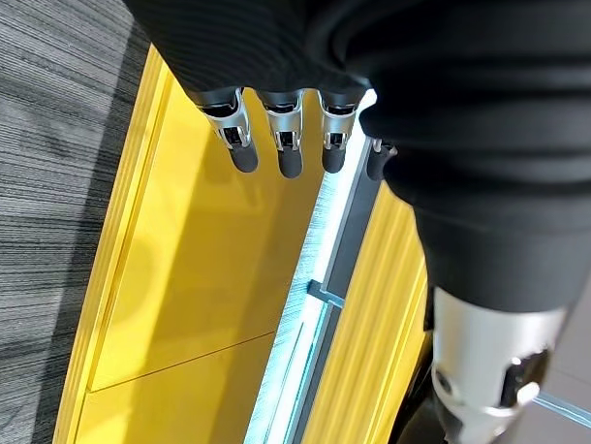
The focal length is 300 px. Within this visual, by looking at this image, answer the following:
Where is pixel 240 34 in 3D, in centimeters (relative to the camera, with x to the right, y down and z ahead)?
(-1.1, -3.8, 6.4)

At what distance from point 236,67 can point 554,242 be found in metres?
0.072

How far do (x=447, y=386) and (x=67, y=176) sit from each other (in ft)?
1.842

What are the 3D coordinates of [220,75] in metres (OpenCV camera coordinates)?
(-0.019, -0.036, 0.078)

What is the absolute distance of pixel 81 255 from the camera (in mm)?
502

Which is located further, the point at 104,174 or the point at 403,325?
the point at 104,174

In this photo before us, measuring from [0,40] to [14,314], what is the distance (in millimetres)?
359

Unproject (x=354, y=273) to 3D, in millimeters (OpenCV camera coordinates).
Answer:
(34, 30, 170)

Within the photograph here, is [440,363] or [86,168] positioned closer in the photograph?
[440,363]

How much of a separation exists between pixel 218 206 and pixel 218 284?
0.389 feet

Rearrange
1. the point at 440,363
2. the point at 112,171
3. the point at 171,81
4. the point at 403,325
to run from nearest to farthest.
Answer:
1. the point at 440,363
2. the point at 403,325
3. the point at 171,81
4. the point at 112,171

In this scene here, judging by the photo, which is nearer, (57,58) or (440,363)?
(440,363)

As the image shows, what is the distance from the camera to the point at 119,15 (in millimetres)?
497

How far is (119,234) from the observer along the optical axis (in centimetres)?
28.8

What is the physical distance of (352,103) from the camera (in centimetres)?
12.8

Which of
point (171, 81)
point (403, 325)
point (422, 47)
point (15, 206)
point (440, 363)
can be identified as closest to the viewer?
point (422, 47)

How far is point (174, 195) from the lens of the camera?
0.326 meters

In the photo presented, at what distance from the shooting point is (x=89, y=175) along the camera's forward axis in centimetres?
49.6

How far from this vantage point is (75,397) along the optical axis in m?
0.299

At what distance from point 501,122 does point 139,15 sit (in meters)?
0.073

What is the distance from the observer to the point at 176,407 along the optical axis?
0.432 metres

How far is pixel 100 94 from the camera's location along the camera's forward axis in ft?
1.611
